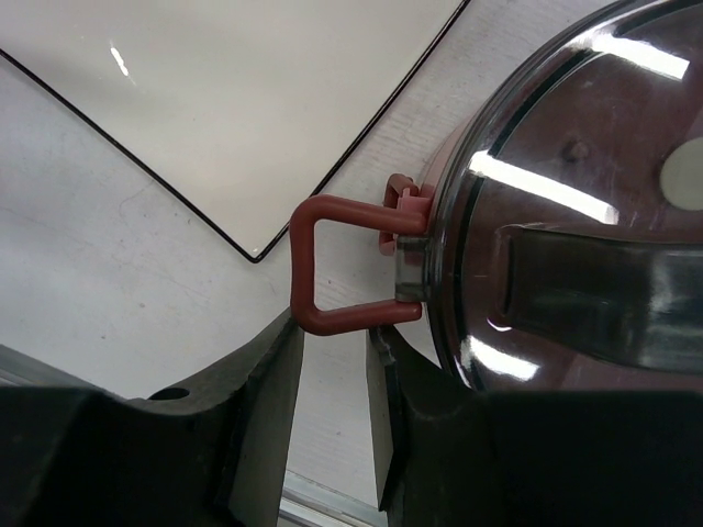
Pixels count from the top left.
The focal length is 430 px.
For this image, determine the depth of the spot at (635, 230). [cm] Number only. 11.8
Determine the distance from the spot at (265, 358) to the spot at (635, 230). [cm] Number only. 10.5
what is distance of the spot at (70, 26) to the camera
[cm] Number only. 25.2
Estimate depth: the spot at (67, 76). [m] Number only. 0.257
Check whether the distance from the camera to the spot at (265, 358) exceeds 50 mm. Yes.
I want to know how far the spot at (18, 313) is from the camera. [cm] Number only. 29.2
